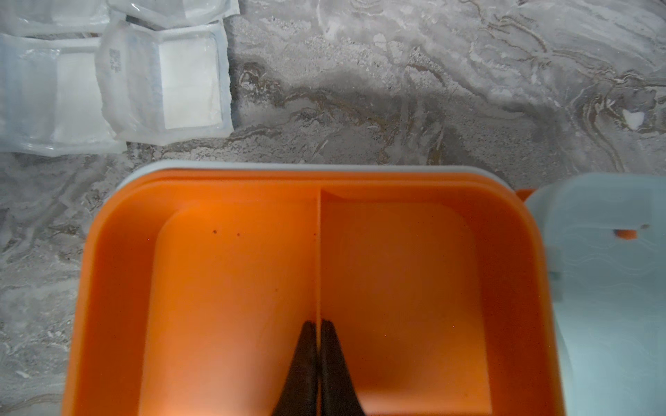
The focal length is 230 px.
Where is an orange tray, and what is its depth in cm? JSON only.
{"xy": [223, 256], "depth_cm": 11.0}
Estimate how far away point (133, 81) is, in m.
0.205
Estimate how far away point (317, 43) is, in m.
0.219
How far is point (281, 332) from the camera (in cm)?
11.1
